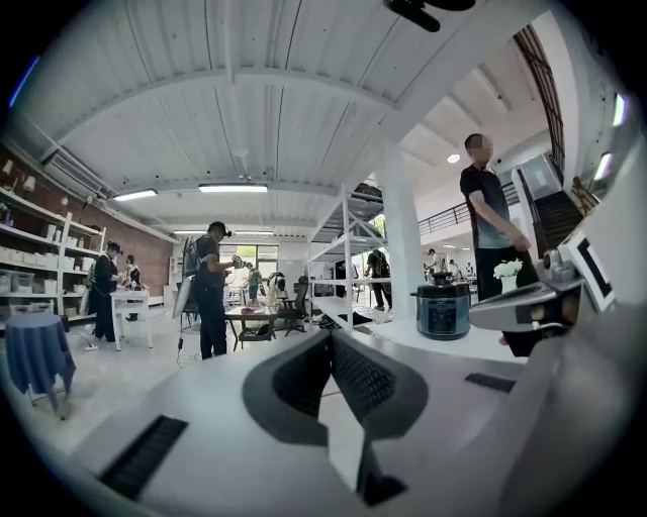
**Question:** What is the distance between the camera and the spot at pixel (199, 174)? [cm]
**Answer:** 205 cm or so.

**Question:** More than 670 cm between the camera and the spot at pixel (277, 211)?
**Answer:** no

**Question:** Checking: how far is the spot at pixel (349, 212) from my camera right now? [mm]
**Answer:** It's about 1424 mm away.

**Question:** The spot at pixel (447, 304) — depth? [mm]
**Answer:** 494 mm, roughly.

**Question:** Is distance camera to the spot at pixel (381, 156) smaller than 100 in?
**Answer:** yes

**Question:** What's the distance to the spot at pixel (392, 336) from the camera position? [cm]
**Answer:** Around 64 cm.

